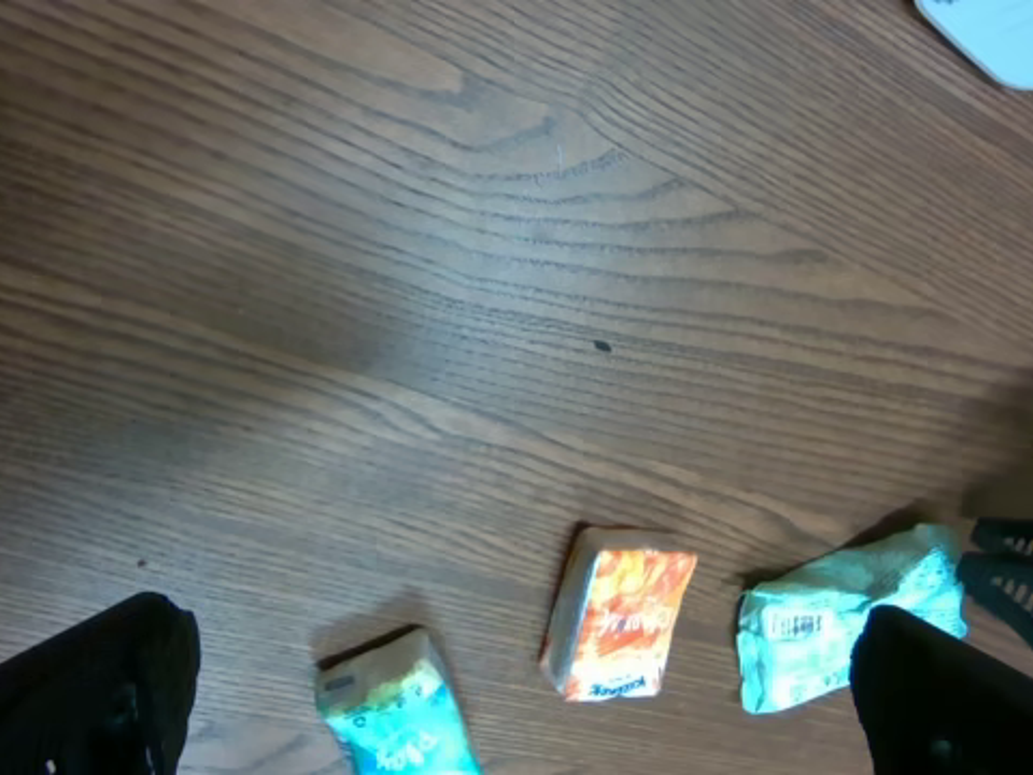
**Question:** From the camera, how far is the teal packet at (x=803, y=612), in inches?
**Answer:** 13.4

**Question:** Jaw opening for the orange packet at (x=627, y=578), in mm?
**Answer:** 54

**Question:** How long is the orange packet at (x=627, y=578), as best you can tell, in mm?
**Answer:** 78

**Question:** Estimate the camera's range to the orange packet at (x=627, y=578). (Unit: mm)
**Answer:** 304

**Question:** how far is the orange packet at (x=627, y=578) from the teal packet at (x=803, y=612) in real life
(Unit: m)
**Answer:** 0.103

